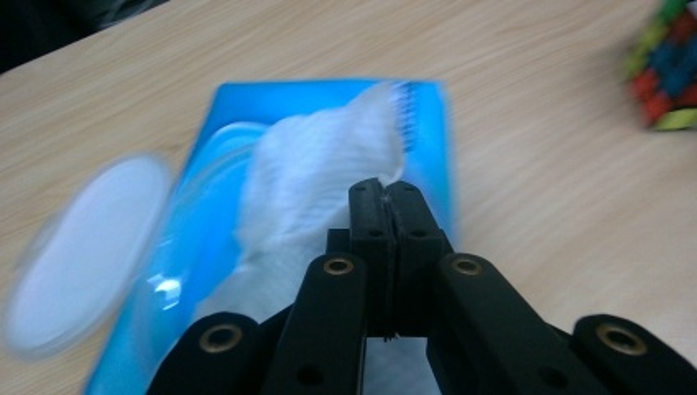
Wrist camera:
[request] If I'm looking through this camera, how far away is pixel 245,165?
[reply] 144 millimetres
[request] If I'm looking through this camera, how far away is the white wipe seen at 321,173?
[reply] 114 millimetres
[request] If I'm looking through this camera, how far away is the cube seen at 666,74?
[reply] 189 millimetres
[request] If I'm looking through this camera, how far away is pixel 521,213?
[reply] 189 millimetres
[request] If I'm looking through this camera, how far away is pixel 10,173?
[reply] 269 millimetres
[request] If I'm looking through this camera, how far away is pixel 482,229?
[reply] 188 millimetres
